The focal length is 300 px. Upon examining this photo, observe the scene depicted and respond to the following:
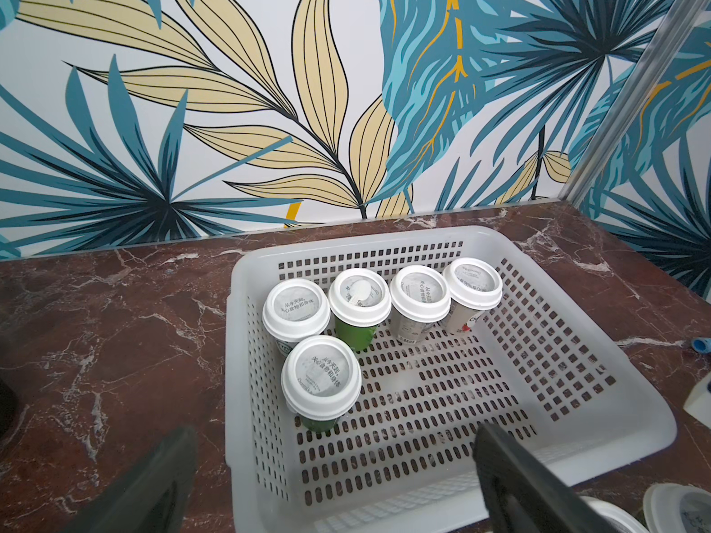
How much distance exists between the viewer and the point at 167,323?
37.8 centimetres

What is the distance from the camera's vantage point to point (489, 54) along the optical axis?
20.31 inches

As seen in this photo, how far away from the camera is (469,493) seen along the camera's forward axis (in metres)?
0.20

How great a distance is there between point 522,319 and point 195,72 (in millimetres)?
510

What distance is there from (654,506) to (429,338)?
22.2 centimetres

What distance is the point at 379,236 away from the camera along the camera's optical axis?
38.2 centimetres

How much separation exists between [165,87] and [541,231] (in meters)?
0.69

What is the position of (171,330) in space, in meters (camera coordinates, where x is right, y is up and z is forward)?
(-0.237, -0.077, 0.372)

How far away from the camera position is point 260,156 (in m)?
0.48

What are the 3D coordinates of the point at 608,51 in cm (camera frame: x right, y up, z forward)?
(46.1, 37.0, 59.0)

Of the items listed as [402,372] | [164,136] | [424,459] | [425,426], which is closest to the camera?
[424,459]

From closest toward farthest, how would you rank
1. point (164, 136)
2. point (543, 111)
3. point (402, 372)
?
1. point (402, 372)
2. point (164, 136)
3. point (543, 111)

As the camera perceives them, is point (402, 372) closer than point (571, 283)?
Yes

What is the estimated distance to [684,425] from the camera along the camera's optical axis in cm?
38.1

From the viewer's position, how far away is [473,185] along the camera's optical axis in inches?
26.61

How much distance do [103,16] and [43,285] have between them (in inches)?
13.20

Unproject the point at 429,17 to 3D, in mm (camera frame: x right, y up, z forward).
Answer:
(106, 341, 450)

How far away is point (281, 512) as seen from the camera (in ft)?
0.74

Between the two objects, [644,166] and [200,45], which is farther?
[644,166]

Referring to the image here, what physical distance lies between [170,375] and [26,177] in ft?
1.12

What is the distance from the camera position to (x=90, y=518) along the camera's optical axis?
57 millimetres

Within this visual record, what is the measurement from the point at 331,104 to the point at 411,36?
146mm

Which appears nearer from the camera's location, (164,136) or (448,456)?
(448,456)
